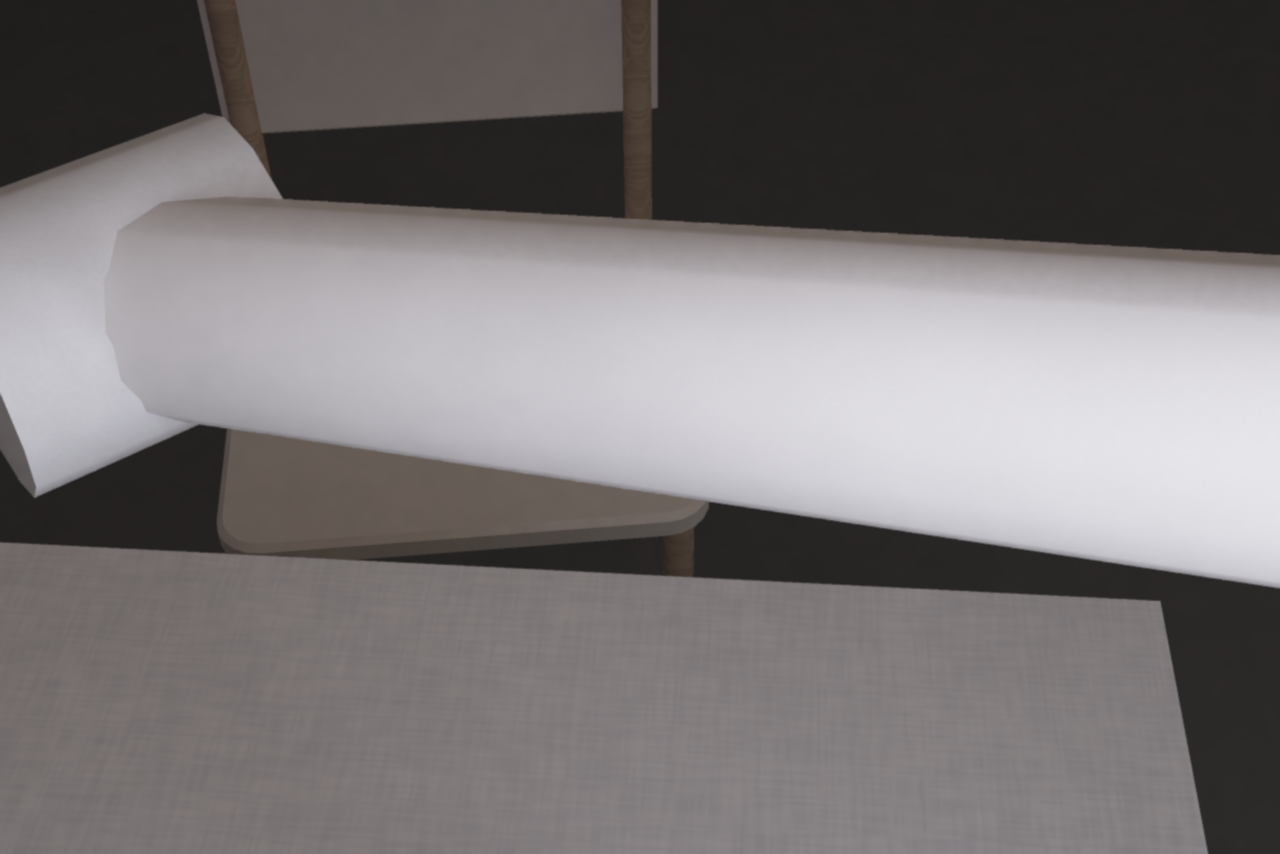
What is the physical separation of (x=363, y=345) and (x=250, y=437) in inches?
49.13

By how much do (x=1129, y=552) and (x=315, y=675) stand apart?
2.409ft

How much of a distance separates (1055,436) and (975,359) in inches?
0.73

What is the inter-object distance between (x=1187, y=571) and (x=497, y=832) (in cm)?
64.8

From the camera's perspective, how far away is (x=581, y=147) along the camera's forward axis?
266.2cm

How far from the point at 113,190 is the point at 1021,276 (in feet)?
0.719

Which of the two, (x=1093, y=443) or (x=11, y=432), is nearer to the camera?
(x=1093, y=443)

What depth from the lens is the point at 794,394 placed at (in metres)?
0.295

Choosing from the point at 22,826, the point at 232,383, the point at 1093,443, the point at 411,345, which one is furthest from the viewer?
the point at 22,826

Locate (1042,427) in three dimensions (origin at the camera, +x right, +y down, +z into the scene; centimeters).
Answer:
(6.5, 0.0, 27.2)

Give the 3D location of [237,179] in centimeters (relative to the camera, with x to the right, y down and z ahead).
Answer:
(-9.6, -5.9, 40.0)

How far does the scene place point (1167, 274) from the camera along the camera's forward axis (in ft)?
0.896

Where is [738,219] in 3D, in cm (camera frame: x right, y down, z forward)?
(14.8, -31.3, 252.7)

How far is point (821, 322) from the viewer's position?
294mm

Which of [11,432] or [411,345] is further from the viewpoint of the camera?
[11,432]

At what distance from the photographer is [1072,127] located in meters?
2.690

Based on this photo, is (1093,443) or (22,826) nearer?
(1093,443)

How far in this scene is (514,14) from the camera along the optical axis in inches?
61.58

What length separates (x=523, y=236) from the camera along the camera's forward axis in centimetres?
33.7

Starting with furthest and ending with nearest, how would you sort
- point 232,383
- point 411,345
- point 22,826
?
point 22,826 > point 232,383 > point 411,345

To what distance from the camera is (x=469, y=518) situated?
1480 millimetres

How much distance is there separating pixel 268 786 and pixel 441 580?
0.540ft

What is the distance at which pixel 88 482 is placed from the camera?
215.0 cm
